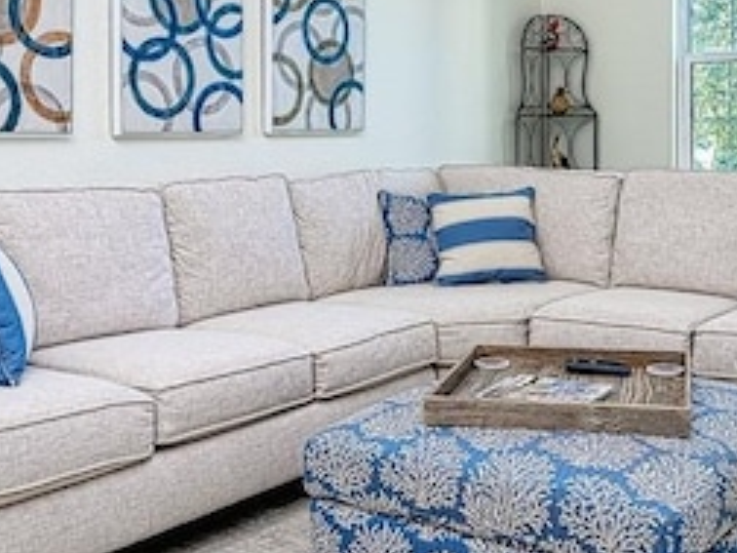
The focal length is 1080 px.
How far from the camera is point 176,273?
357 centimetres

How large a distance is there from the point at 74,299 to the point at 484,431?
1.40 metres

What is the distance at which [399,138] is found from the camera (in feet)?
16.2

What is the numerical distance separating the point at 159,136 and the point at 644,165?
2.87 metres

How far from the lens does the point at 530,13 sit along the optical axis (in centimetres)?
583

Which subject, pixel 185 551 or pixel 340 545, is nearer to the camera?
pixel 340 545

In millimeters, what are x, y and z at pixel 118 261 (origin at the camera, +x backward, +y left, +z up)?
(-3338, 741, 53)

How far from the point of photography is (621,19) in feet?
18.5

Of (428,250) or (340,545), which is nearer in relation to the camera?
(340,545)

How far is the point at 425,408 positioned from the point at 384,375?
1.01 metres

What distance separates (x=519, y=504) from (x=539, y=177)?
260 cm

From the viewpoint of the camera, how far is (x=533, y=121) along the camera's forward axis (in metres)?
5.82

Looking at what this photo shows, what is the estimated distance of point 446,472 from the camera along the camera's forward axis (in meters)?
2.22

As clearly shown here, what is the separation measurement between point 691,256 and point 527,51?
216cm

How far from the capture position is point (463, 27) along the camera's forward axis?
5287 mm

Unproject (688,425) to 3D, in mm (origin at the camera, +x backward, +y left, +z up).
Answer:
(-2244, -667, -308)

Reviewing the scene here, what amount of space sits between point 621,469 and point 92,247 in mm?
1811

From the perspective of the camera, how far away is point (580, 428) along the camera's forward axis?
231cm

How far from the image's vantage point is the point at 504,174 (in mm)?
4625

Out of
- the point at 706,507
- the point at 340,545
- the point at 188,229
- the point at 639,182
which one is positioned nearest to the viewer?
the point at 706,507

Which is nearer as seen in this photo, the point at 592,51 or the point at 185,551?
the point at 185,551

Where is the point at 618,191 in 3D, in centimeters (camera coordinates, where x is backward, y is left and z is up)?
(-431, -102, 34)

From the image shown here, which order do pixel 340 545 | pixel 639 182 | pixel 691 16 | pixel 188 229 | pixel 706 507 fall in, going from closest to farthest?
pixel 706 507, pixel 340 545, pixel 188 229, pixel 639 182, pixel 691 16
